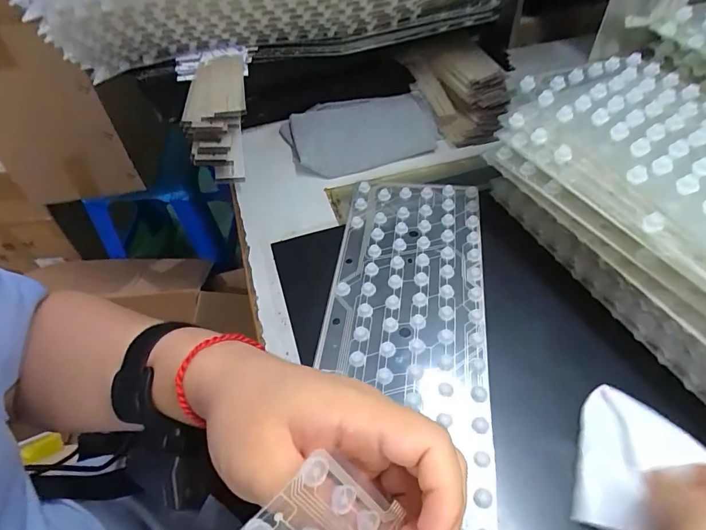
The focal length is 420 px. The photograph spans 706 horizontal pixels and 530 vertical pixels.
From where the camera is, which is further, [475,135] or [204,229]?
[204,229]

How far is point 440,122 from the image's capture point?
448 millimetres

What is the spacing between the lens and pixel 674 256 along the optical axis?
8.89 inches

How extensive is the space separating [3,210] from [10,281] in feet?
3.600

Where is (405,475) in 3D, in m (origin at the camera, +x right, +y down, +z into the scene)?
(0.025, 0.099, 0.198)

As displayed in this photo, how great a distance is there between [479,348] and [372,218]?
5.69 inches

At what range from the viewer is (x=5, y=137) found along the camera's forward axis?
2.620 feet

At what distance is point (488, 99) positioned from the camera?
0.443m

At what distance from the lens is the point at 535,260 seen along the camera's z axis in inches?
13.52

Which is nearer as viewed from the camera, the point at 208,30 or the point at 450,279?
the point at 450,279

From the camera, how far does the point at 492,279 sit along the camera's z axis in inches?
12.56

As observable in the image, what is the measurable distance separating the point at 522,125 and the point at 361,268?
158 millimetres

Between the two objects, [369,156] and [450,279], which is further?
[369,156]

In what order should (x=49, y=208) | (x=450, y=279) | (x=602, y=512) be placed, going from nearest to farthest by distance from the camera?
(x=602, y=512)
(x=450, y=279)
(x=49, y=208)

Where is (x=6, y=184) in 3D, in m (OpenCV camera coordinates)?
(-0.924, -0.215, 1.122)

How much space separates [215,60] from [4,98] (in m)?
0.615

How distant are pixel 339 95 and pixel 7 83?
0.654m

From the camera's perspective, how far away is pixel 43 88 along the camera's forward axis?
746 mm

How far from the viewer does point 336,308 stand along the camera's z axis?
30.6 centimetres

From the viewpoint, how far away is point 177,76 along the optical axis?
0.397 metres

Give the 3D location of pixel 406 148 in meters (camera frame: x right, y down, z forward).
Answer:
(0.055, -0.119, 0.427)

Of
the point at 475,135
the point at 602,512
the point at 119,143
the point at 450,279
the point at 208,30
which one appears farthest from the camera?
the point at 119,143

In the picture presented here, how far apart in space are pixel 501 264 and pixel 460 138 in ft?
0.558
